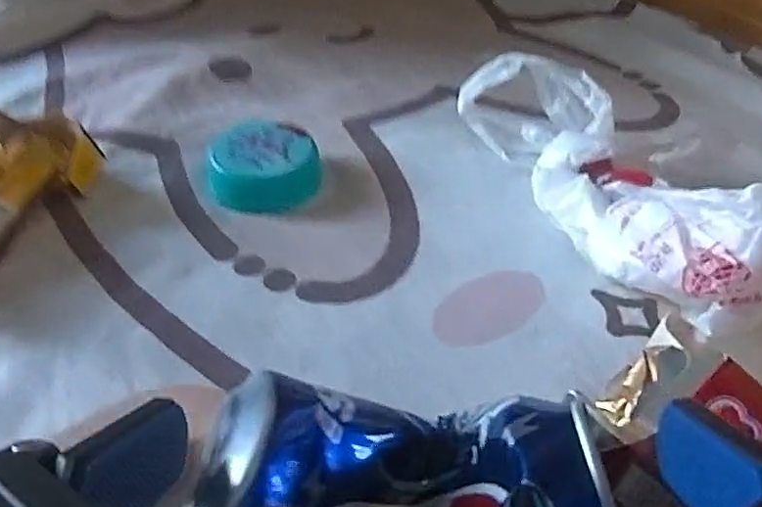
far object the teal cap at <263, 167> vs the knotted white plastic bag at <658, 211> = teal cap
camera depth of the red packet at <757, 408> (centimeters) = 19.9
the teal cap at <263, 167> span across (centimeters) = 5.0
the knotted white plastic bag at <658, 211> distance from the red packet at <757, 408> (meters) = 0.070
